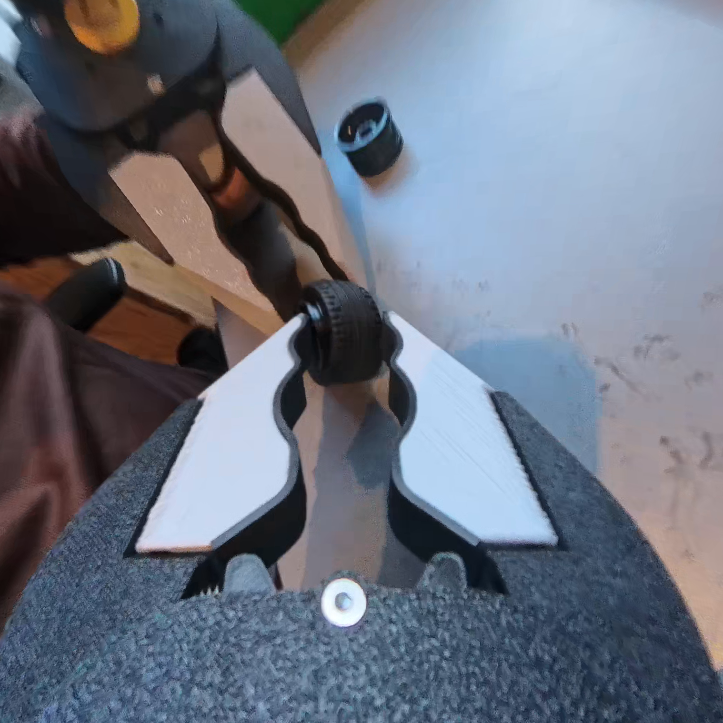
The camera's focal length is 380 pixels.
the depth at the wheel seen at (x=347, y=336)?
14.0 cm, roughly.

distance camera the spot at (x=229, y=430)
The spot at (x=229, y=430) sits about 8.3 cm away.

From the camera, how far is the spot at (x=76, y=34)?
It's about 13.4 cm away.

